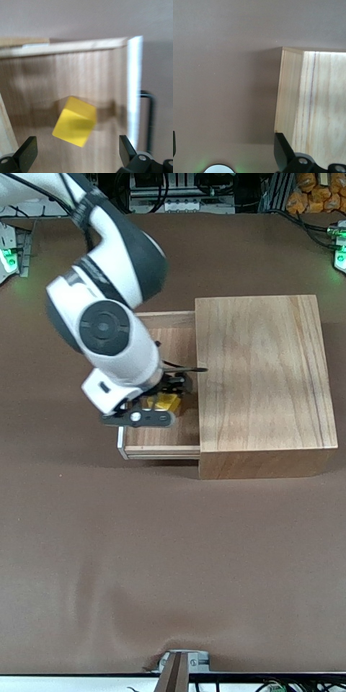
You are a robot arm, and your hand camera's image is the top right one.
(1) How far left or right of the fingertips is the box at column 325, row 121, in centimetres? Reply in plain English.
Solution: In the left-right direction, the box at column 325, row 121 is displaced from the claw by 25.7 centimetres to the right.
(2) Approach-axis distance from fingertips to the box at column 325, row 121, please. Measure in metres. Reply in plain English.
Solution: To be level with the box at column 325, row 121, the gripper must still advance 0.288 metres.
